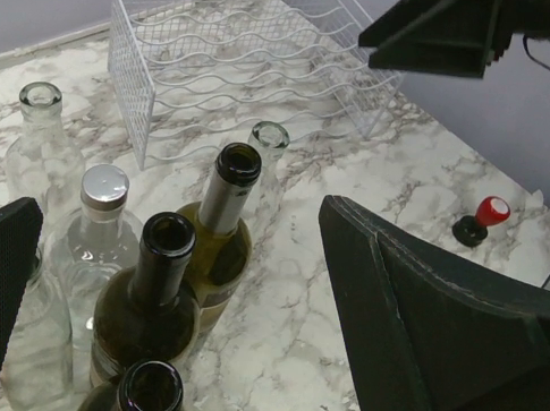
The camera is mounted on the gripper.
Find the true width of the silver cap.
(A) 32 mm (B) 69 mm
A
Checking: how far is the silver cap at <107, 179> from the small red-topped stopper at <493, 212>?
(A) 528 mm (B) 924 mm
A
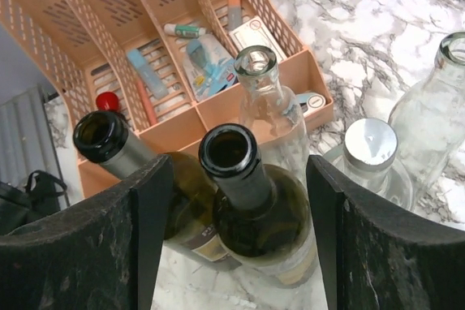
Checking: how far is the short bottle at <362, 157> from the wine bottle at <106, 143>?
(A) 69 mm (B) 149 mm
B
